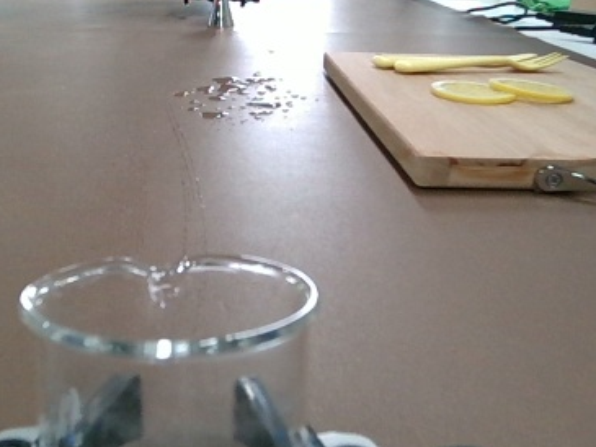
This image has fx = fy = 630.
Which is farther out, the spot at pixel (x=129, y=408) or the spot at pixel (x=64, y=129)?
the spot at pixel (x=64, y=129)
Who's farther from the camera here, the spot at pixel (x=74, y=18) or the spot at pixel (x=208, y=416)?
the spot at pixel (x=74, y=18)
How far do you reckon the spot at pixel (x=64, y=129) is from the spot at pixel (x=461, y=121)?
around 0.25 metres
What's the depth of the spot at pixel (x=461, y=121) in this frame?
around 0.39 metres
